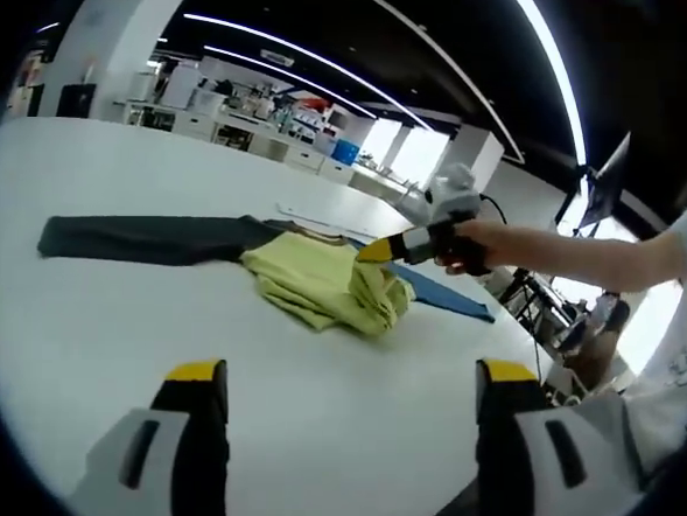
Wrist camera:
Need depth of the blue bin at (346, 153) from the camera.
A. 1.5 meters
B. 2.6 meters
B
How much greater is the camera distance to point (446, 60) than to point (309, 208)?
A. 1.6 meters
B. 4.8 meters
C. 0.9 meters
D. 2.8 meters
A
please estimate depth for point (310, 85)
A. 25.1 meters
B. 5.2 meters
C. 11.5 meters
B
Is the separation between point (366, 292) and the camera under 0.5 meters?
A. No
B. Yes
B
